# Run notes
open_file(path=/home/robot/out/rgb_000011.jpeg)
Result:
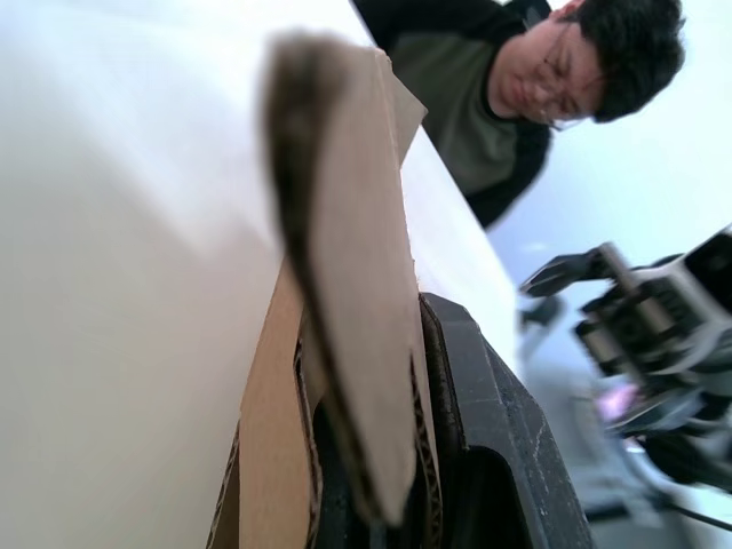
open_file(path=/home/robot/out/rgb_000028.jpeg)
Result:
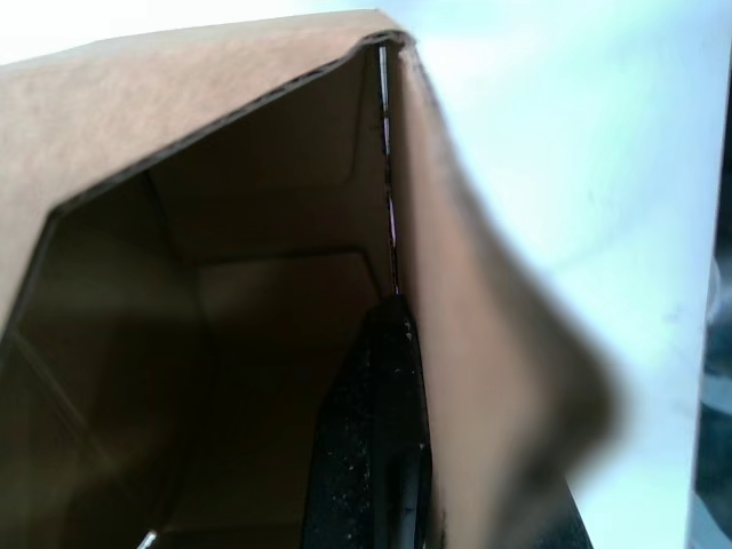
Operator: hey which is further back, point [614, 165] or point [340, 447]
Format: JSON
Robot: {"result": "point [614, 165]"}
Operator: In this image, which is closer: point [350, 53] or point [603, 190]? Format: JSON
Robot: {"result": "point [350, 53]"}
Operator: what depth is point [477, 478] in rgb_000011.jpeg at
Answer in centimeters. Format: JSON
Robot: {"result_cm": 5.7}
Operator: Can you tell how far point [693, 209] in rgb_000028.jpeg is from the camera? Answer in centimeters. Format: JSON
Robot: {"result_cm": 21.8}
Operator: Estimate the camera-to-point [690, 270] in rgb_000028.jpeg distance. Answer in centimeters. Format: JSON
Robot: {"result_cm": 22.4}
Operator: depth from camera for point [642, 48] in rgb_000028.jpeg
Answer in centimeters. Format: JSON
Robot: {"result_cm": 19.9}
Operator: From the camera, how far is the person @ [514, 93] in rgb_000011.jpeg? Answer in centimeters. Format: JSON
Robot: {"result_cm": 80.9}
